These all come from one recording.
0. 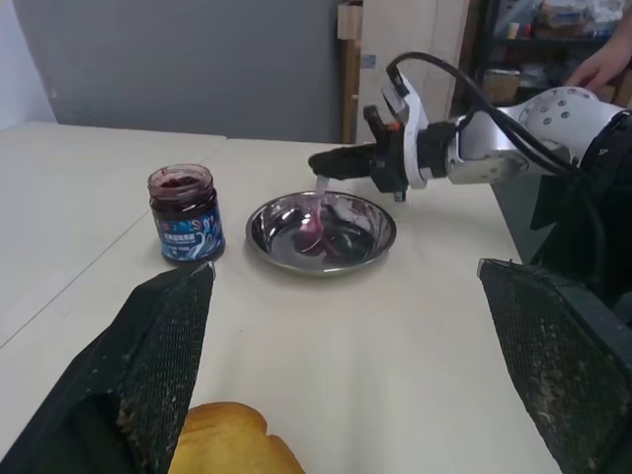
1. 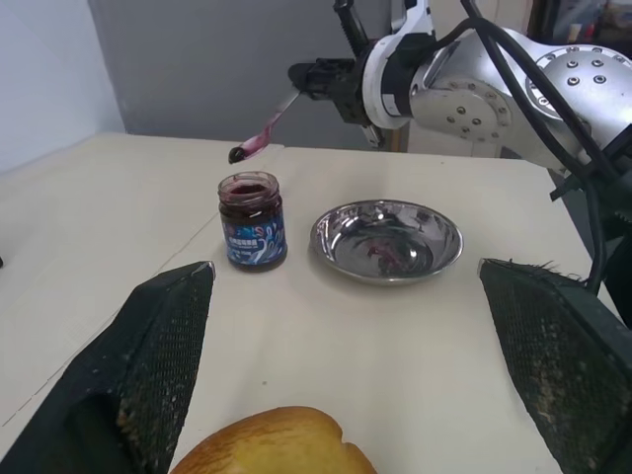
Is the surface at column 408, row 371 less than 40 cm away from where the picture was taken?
yep

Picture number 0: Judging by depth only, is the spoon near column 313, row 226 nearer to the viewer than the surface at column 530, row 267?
nope

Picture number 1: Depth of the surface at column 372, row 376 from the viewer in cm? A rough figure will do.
26 cm or so.

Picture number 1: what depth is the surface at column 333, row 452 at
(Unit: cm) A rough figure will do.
I'd say 19 cm.

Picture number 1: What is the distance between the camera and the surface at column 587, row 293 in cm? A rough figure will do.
Estimated at 7 cm.

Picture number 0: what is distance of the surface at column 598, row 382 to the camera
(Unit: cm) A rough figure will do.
Looks like 6 cm.

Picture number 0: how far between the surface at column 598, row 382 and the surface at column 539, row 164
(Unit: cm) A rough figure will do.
Close to 29 cm.

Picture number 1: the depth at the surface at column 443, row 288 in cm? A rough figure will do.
Maybe 33 cm.

